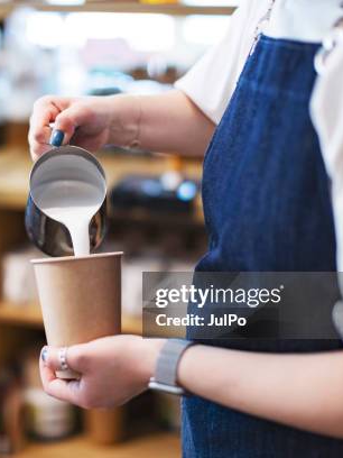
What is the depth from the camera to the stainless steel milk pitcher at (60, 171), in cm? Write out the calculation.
Edge pixels: (59, 130), (56, 257)
Real size across the line of sight ≈ 14.9 cm
Apparent size = √((59 - 56)² + (257 - 130)²) = 127 px
Focal length ≈ 800 px
Depth = focal length · real size / apparent size = 800 · 14.9 / 127 = 93.9 cm
